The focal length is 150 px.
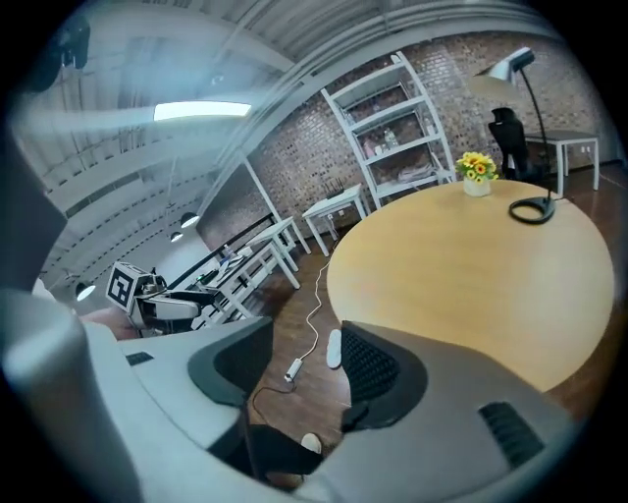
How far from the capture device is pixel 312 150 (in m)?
2.461

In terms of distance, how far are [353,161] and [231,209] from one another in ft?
13.324

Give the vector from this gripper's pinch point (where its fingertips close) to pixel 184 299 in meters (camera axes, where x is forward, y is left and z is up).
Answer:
(0.131, 0.250, -0.050)

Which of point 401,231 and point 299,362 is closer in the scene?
point 401,231

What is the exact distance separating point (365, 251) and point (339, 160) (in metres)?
2.404

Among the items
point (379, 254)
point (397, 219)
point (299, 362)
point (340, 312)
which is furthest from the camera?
point (299, 362)

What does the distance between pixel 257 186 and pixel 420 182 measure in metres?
3.370

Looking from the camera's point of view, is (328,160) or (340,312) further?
(328,160)

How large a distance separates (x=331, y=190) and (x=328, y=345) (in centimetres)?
255.1

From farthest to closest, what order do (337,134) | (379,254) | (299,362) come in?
(337,134)
(299,362)
(379,254)

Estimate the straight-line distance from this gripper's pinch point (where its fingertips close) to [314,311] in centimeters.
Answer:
154.9

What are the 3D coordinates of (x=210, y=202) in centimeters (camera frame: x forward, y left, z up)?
(486.0, 384.2, 173.1)

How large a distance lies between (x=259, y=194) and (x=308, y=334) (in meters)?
3.474

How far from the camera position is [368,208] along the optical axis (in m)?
2.293

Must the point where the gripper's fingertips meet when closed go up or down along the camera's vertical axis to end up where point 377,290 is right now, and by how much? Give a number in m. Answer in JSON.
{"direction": "down", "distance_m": 0.060}

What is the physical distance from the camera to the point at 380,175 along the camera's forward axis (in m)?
2.202

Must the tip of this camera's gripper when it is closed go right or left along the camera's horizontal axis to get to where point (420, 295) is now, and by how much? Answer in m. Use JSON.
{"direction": "right", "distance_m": 0.258}

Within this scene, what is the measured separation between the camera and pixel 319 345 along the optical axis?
113.6 cm

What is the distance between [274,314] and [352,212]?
227.0 cm

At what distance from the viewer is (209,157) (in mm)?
2939

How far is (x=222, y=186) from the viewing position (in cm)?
408.5

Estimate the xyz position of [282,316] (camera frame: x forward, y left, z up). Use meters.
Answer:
(1.688, 0.360, -0.830)

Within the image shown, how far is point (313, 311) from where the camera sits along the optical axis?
1527mm

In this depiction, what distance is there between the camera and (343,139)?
2.137m

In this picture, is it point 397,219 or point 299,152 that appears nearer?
point 397,219

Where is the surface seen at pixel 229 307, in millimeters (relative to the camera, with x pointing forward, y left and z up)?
(2323, 1461, -1053)

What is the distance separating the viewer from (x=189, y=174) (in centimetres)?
315.1
